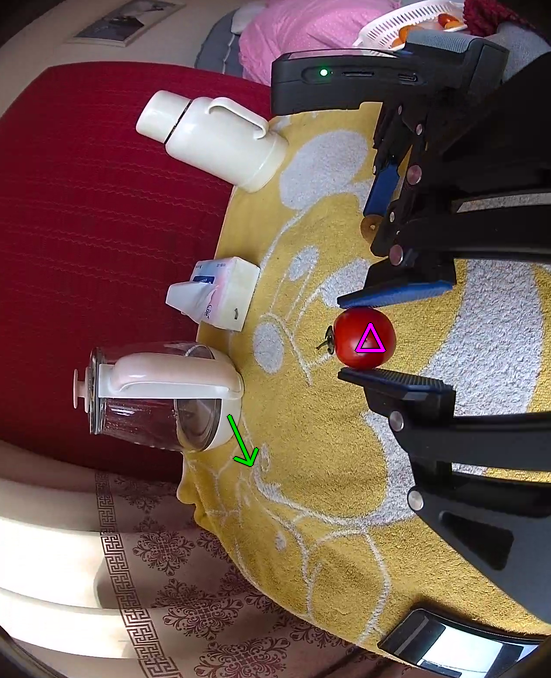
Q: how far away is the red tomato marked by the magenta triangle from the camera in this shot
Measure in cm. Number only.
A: 10.5
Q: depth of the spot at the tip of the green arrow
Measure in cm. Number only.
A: 28.2
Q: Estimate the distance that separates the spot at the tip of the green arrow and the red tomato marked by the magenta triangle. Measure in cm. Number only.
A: 23.8
